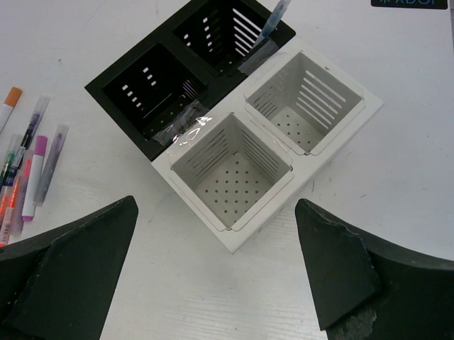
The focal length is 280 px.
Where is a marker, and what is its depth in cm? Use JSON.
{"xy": [41, 141], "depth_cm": 39.7}
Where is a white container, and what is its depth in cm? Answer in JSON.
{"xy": [273, 132], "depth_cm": 24.3}
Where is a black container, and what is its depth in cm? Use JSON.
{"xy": [188, 60], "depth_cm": 26.8}
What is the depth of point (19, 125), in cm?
41.5
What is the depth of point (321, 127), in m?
0.336
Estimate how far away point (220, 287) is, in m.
0.338
